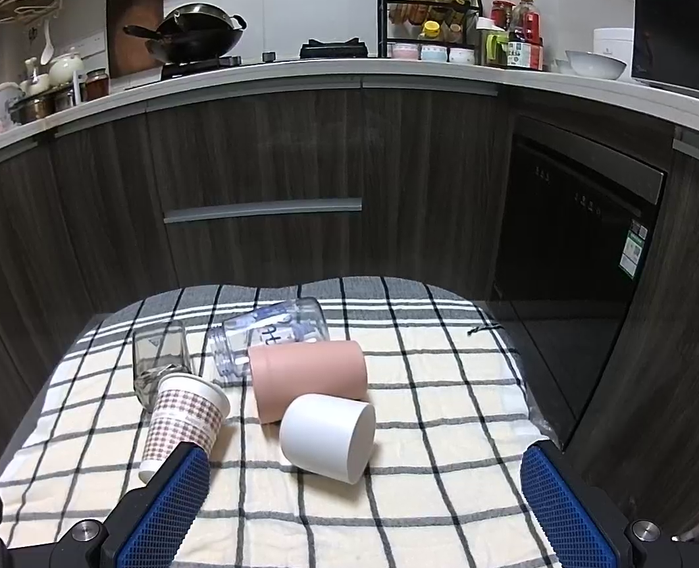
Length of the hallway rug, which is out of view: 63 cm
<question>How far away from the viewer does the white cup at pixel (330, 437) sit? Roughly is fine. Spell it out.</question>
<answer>twenty-eight centimetres</answer>
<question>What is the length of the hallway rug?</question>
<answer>The hallway rug is 63 cm long.</answer>
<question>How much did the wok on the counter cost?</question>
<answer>The photo can't show what the wok cost.</answer>
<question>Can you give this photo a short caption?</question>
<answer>Cups on a checked cloth in a kitchen</answer>
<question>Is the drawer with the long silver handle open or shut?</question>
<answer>Shut</answer>
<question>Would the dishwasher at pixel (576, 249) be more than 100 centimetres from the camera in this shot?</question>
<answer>no</answer>
